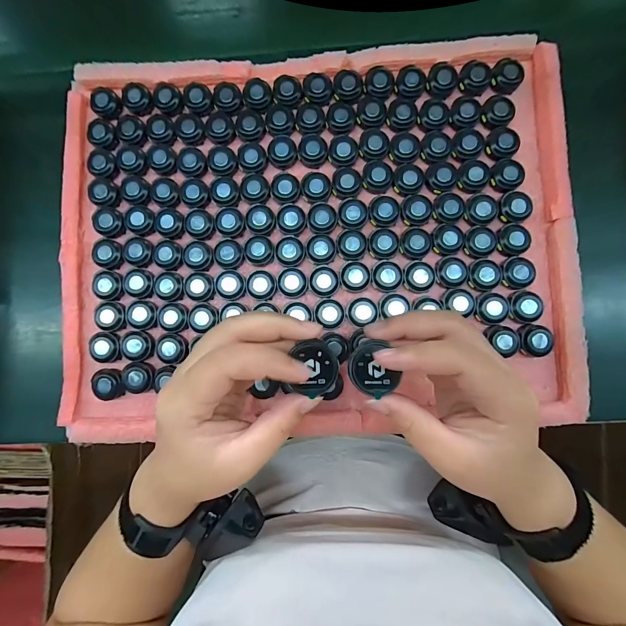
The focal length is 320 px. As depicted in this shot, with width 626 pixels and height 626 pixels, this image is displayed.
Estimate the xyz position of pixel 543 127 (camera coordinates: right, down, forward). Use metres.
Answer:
(0.227, -0.182, 0.317)

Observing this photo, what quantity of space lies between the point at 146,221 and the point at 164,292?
7.4 cm

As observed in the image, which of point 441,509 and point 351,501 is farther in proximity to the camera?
point 351,501

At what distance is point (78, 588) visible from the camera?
25.6 cm

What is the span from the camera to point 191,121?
326mm

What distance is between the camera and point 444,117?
0.32m

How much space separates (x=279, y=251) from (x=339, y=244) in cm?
5.8

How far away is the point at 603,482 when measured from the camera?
0.58m

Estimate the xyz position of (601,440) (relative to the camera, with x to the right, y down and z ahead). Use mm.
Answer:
(524, 232, 586)

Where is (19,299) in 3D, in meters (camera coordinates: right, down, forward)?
(-0.352, -0.016, 0.386)

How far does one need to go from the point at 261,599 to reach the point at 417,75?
17.67 inches

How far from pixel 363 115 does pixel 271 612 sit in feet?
1.33

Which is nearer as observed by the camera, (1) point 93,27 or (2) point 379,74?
(2) point 379,74

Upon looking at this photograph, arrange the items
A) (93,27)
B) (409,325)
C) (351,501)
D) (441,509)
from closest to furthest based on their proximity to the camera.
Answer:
(409,325) < (441,509) < (351,501) < (93,27)

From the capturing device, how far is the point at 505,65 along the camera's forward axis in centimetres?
31.4

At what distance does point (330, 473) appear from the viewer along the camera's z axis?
31.7 cm

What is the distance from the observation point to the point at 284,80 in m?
0.32

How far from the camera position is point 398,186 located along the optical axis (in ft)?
1.03

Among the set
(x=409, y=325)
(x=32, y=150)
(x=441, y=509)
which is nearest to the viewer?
(x=409, y=325)

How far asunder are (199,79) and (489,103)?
0.959ft

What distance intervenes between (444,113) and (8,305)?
0.52 metres

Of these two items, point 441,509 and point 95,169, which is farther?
point 95,169

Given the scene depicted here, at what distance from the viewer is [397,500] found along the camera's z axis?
30.4 cm
